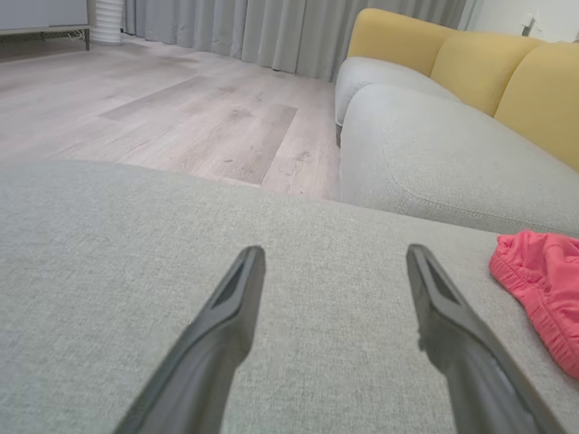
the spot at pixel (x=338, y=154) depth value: 1.69 meters
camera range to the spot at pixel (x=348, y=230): 0.33 meters
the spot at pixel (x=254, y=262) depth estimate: 0.10 meters
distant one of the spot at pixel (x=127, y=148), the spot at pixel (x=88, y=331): the spot at pixel (x=127, y=148)
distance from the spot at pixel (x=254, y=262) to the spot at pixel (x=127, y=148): 1.37 meters
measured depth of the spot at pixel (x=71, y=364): 0.18 meters
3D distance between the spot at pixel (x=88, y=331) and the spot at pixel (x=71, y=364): 0.02 meters
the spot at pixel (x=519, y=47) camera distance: 1.43 meters
